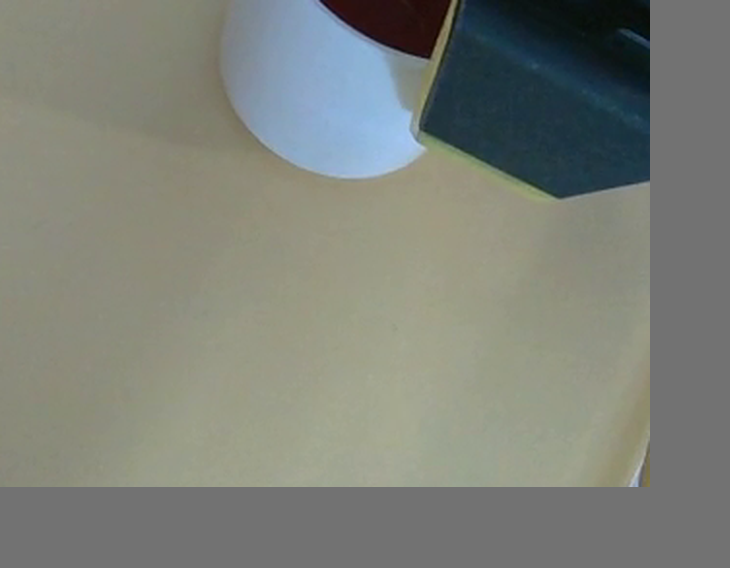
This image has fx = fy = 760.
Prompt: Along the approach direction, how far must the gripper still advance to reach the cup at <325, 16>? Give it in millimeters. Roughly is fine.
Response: 106 mm

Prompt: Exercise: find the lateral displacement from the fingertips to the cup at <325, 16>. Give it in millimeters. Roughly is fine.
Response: Right 16 mm

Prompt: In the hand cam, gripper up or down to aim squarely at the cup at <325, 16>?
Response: Up

